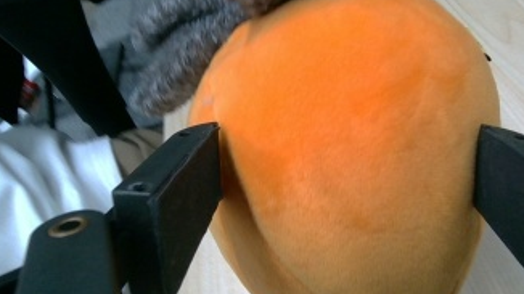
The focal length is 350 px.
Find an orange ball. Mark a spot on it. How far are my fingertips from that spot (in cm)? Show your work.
Where the fingertips would meet: pixel (339, 137), depth ≈ 11.2 cm
Orange ball: pixel (346, 93), depth ≈ 8.9 cm
Forward = object depth - fingertip depth = 8.9 - 11.2 = -2.3 cm
Right of the fingertips ≈ 0.0 cm
Down from the fingertips ≈ -1.2 cm
Straight-line distance = sqrt(forward^2 + right^2 + down^2) = sqrt((-2.3)^2 + 0.0^2 + (-1.2)^2) = 2.6 cm
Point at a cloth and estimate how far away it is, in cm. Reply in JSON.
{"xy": [42, 175], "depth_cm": 28.4}
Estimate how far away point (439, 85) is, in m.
0.091
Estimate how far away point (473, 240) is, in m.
0.097
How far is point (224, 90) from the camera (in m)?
0.099
